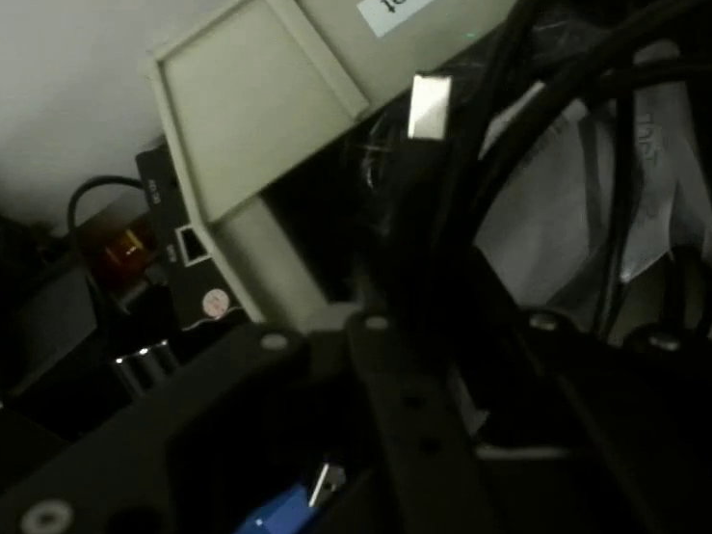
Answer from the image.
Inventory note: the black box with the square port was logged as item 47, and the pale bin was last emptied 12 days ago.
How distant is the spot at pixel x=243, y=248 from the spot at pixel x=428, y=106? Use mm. The distance is about 62 mm.
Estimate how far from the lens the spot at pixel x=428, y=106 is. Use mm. Around 154 mm.
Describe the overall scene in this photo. A dark gripper is seen close up over a pale bin holding plastic packaging and thick dark cords. To the left of the bin are dark electronic items, one with a square port and a round sticker. The picture is dim and a little blurry.
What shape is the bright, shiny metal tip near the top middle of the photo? Roughly rectangular
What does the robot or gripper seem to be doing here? It seems to be handling or reaching for cables and connectors in a cluttered bin.
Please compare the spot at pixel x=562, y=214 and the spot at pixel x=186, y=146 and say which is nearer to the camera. Closer: the spot at pixel x=186, y=146
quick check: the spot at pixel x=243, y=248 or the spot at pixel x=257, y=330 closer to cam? Closer: the spot at pixel x=257, y=330
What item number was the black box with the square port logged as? Item 47
